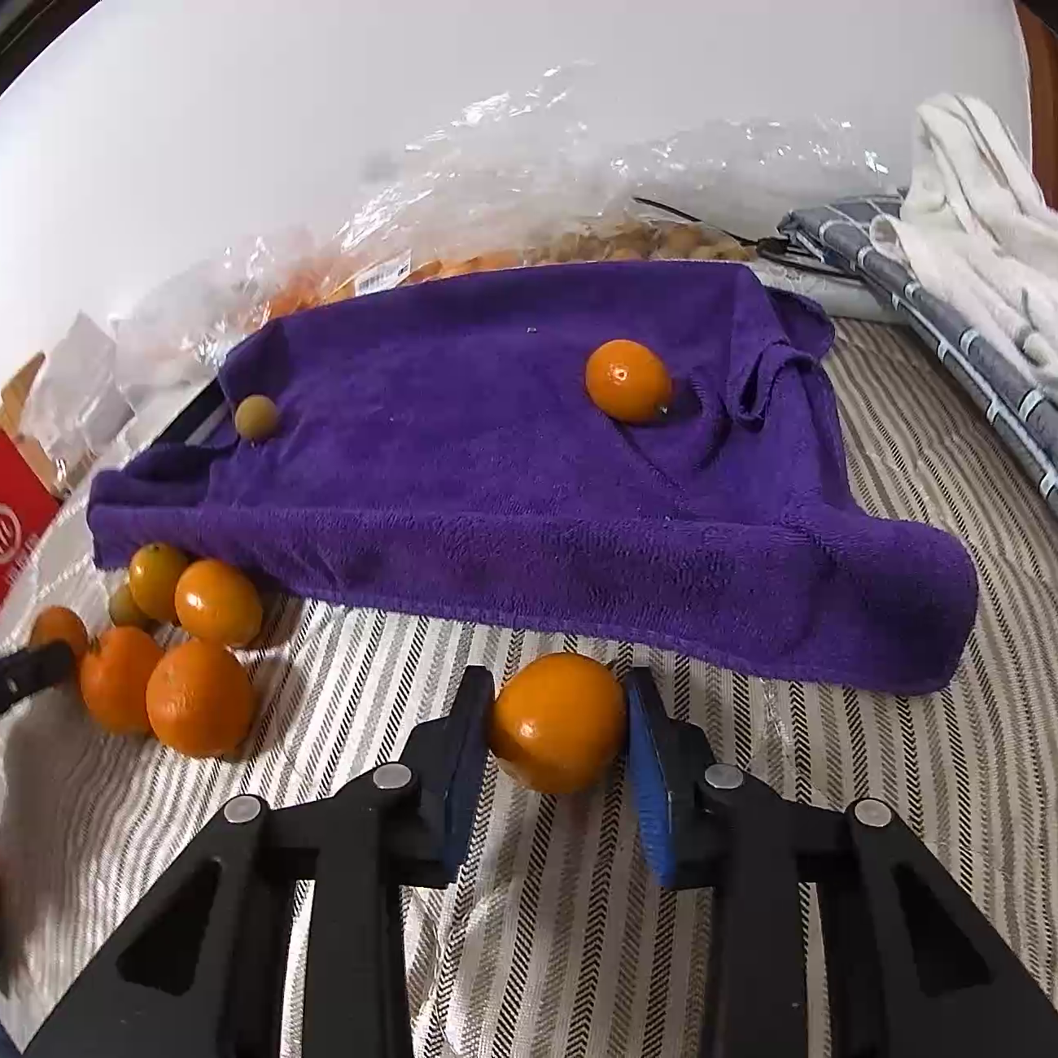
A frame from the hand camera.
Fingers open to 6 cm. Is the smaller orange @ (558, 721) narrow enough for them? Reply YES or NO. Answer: YES
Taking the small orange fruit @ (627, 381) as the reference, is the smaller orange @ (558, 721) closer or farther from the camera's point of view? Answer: closer
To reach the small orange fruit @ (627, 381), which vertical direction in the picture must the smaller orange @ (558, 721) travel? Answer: up
